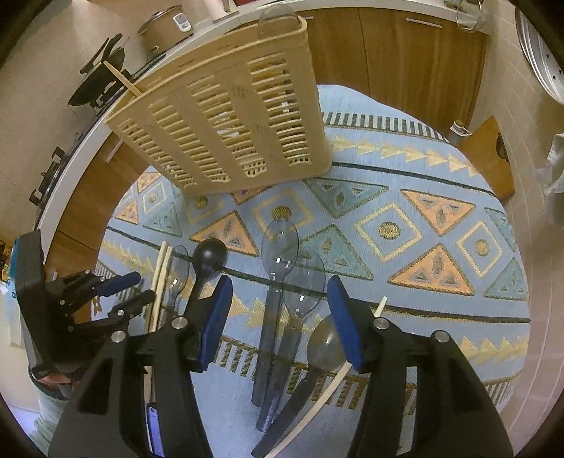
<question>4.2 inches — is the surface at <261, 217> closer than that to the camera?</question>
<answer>No.</answer>
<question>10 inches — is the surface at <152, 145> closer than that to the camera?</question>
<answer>Yes.</answer>
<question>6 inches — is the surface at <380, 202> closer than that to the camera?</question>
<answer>No.</answer>
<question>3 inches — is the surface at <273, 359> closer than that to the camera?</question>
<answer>No.</answer>
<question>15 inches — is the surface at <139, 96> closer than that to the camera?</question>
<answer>Yes.</answer>
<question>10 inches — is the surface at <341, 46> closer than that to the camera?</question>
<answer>No.</answer>
